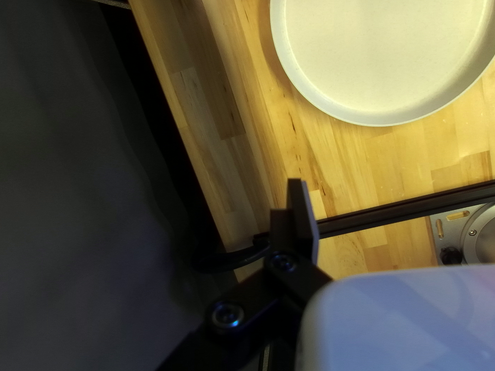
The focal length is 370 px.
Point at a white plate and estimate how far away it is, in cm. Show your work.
Location: (383, 55)
Endpoints: (281, 63), (489, 63)
Size in pixels = 489 − 281 = 208 px
True size ≈ 22.9 cm
Depth = focal length × true size ÷ size in pixels = 370 × 22.9 ÷ 208 = 40.7 cm
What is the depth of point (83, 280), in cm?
40.3
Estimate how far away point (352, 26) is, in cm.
40.8
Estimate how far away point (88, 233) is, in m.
0.428
